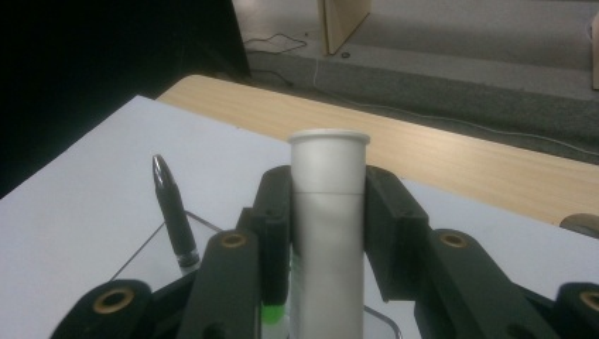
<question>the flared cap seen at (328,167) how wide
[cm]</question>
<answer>1.9 centimetres</answer>
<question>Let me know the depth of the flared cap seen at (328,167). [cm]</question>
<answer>7.5 centimetres</answer>
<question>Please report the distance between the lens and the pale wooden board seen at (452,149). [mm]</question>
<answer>327 millimetres</answer>
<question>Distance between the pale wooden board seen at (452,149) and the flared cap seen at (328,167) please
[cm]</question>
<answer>29.7 centimetres</answer>
